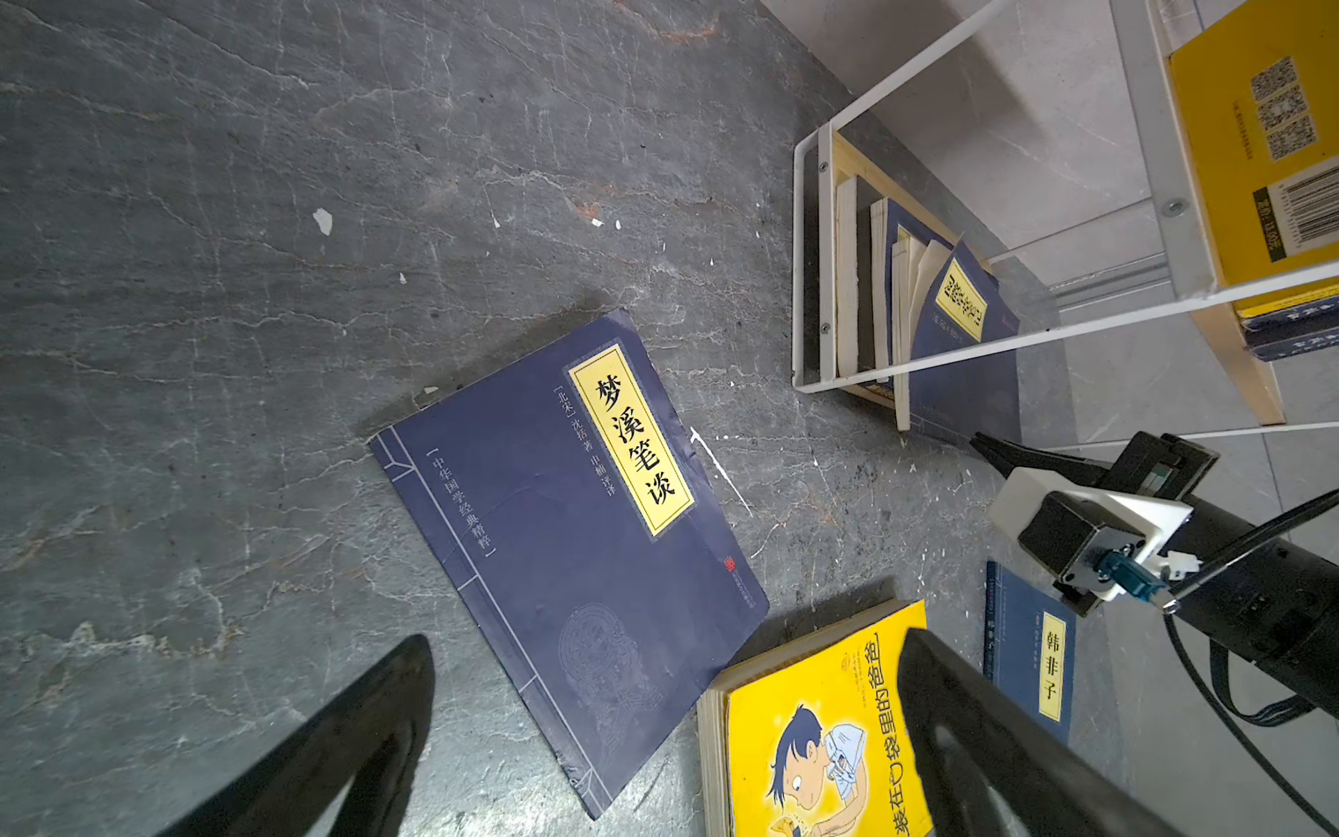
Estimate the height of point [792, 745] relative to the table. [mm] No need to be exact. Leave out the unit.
15
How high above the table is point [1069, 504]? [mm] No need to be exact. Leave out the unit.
153
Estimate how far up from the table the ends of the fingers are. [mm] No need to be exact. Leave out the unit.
139
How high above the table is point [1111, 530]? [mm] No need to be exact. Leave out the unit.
164
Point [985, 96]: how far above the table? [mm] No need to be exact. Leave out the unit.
74
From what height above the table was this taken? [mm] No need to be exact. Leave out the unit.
224
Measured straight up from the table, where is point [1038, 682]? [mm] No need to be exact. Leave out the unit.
17
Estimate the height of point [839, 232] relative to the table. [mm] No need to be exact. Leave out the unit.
43
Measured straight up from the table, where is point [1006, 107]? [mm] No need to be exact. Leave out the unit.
83
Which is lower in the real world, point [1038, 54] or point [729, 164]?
point [729, 164]
